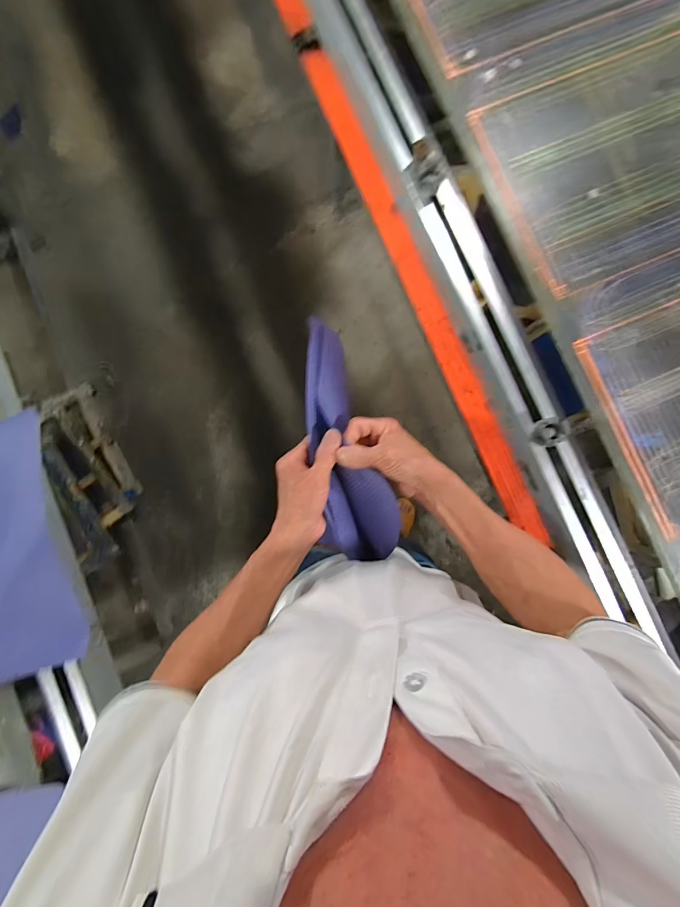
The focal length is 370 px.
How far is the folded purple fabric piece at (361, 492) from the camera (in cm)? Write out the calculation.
Edge pixels: (323, 322), (358, 560)
Real size ≈ 29.4 cm
Size in the image = √((358 − 323)² + (560 − 322)²) = 241 px
Depth = focal length × real size / size in the image = 370 × 29.4 / 241 = 45.1 cm
